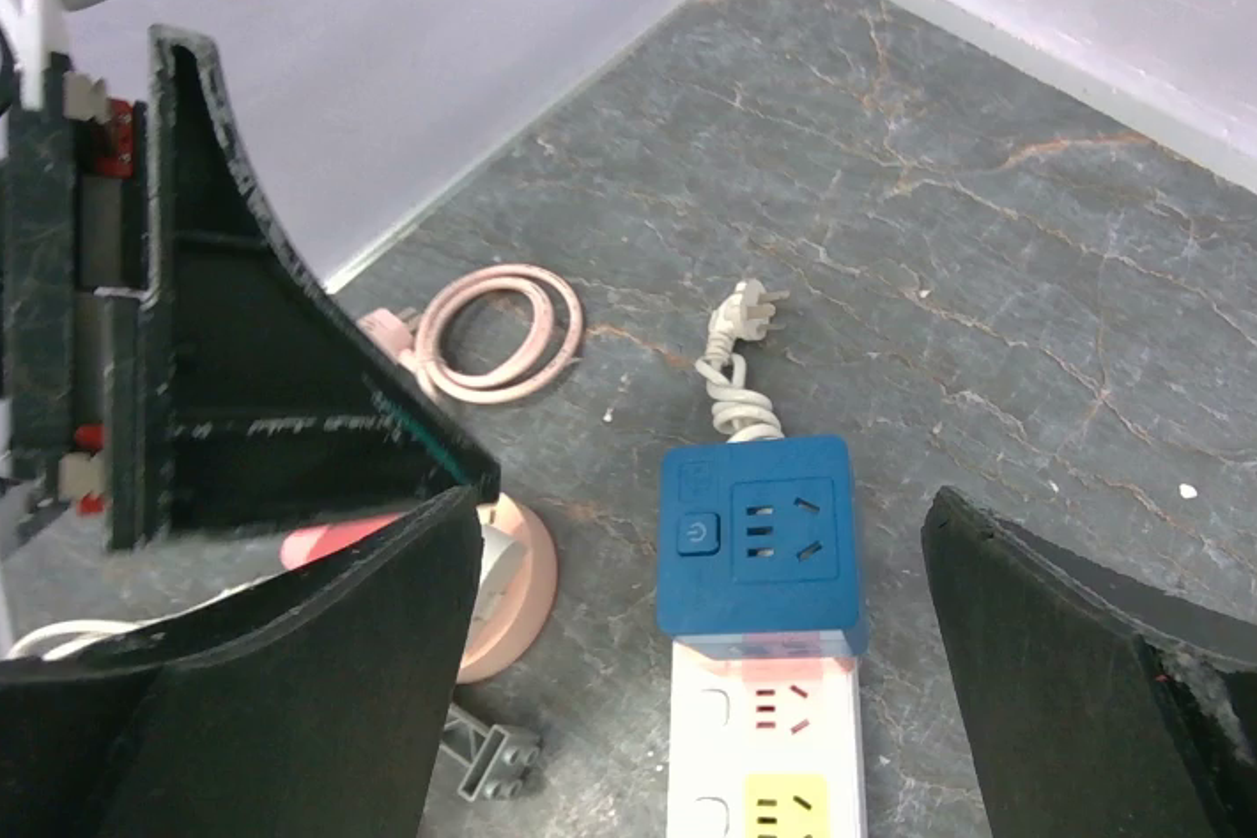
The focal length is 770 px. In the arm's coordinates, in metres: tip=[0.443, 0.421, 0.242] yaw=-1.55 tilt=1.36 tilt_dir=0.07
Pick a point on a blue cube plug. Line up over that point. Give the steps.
Blue cube plug: at (758, 553)
Spot straight below the gripper: (769, 597)
Error right in the image: about -0.004 m
Error up in the image: about 0.013 m
Image right, in the arm's axes = (cos(yaw), sin(yaw)) = (cos(-1.55), sin(-1.55)) = (0.021, -1.000)
Image up, in the arm's axes = (-sin(yaw), cos(yaw)) = (1.000, 0.021)
Move = error right * image right + error up * image up = -0.004 * (0.021, -1.000) + 0.013 * (1.000, 0.021) = (0.013, 0.004) m
Target = tip + move = (0.443, 0.421) + (0.013, 0.004) = (0.456, 0.425) m
Distance to move = sqrt(0.013^2 + 0.004^2) = 0.014 m
Already lined up (within 0.02 m)? 0.014 < 0.02, so yes
